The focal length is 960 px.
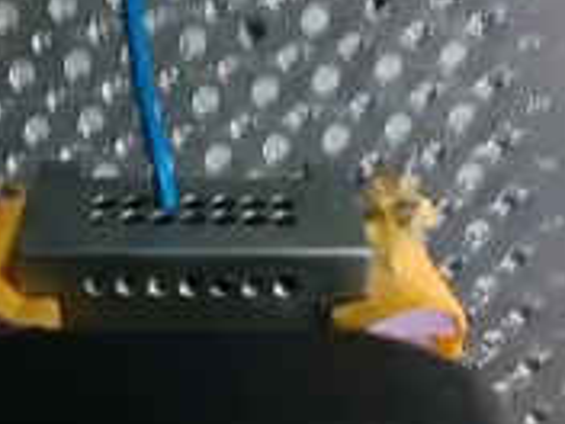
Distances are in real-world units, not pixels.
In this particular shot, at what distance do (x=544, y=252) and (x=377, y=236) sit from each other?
0.213 meters

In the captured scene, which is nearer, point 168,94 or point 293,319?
point 293,319

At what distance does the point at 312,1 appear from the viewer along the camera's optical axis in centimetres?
30.3

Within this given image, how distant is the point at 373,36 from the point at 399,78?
0.62 inches

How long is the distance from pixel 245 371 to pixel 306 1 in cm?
23.3

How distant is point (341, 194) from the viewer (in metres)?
0.126

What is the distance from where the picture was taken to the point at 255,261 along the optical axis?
0.378 feet

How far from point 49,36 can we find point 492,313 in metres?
0.176

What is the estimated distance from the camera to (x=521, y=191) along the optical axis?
0.320 m

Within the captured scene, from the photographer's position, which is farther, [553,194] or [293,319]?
[553,194]

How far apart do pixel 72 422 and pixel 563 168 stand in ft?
0.861

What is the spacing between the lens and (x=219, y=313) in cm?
11.8

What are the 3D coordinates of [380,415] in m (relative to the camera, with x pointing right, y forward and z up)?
(0.008, 0.080, -0.017)

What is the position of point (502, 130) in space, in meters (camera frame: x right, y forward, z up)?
(0.070, 0.314, 0.026)

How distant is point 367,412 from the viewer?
81 mm

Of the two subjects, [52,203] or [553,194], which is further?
[553,194]

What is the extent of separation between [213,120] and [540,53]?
0.344ft

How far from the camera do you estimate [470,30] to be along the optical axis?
0.994 feet

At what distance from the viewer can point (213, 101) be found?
0.316 metres

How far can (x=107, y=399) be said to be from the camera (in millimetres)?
81

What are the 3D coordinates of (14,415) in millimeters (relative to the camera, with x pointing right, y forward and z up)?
(-22, 79, -17)
